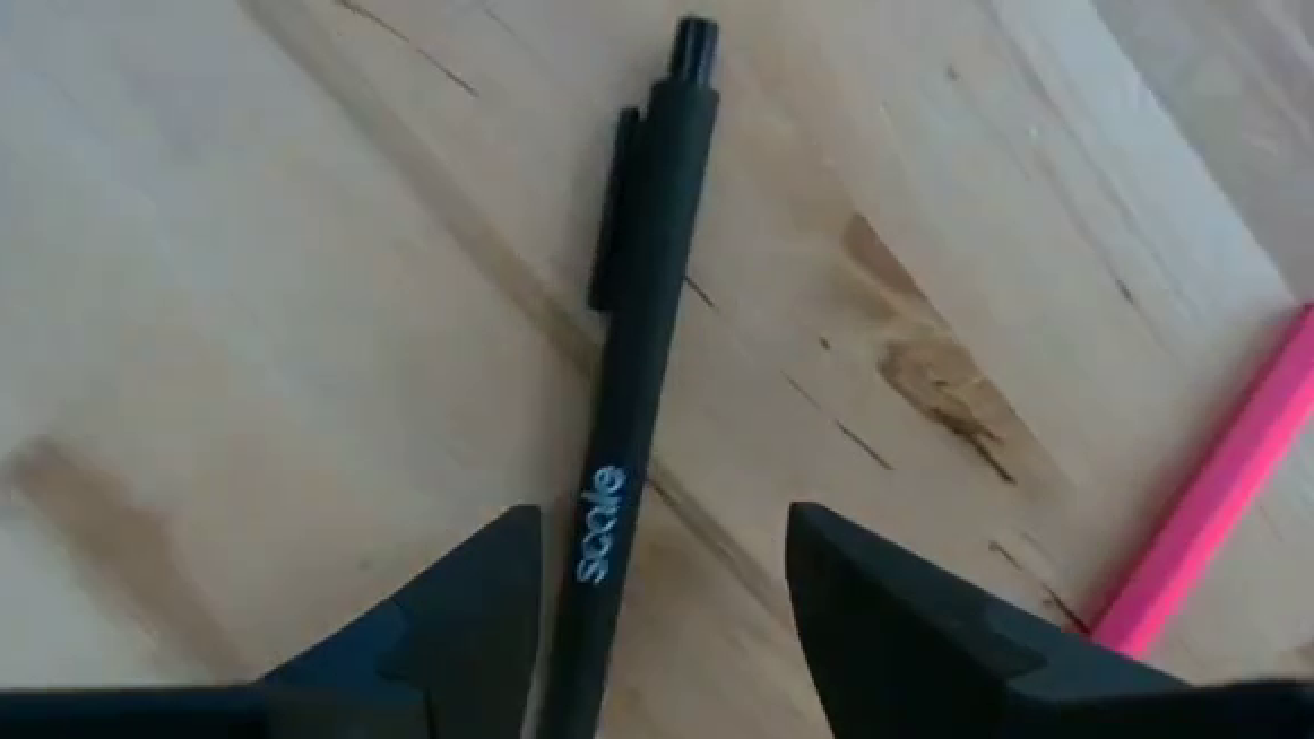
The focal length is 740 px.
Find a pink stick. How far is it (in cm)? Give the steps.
Position in the image: (1224, 484)
Endpoints: (1195, 467), (1250, 504)
Span in pixels = √((1250 - 1195)² + (504 - 467)²) = 66 px
True span ≈ 1.0 cm
Distance from the camera = focal length × true span / span in pixels = 740 × 1.0 / 66 = 11.2 cm
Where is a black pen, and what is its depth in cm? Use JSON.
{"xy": [625, 385], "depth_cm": 10.8}
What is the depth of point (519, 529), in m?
0.094
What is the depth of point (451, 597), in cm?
7.4
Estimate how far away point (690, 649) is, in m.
0.123
